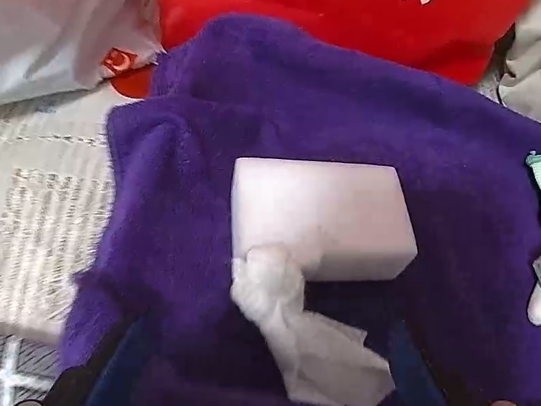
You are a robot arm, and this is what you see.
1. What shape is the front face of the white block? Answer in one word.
Rectangle
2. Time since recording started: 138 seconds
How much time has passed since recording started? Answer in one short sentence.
138 seconds have passed since recording started.
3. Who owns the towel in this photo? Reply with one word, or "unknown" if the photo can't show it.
Unknown
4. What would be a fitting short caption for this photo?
White block and tissue on purple towel
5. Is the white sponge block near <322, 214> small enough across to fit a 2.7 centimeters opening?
no
